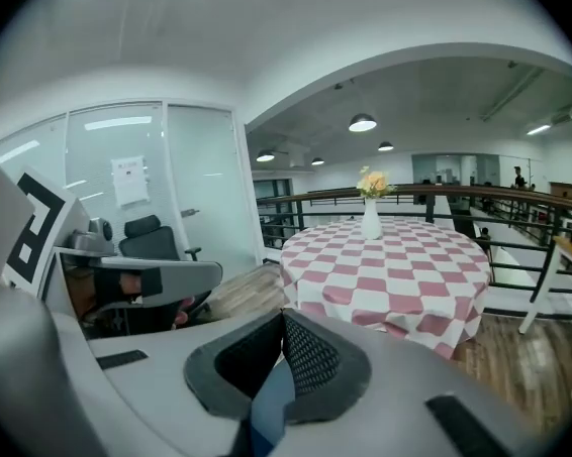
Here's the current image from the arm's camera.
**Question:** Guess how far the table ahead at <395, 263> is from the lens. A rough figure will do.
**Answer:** 45cm

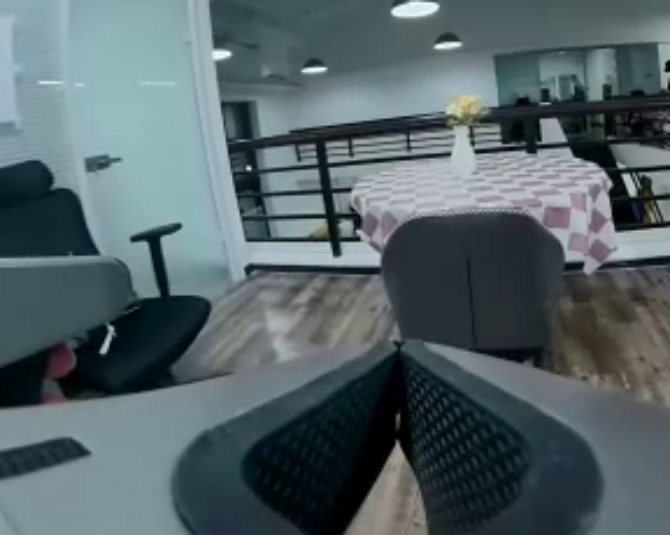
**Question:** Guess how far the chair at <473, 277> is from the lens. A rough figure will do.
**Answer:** 72cm

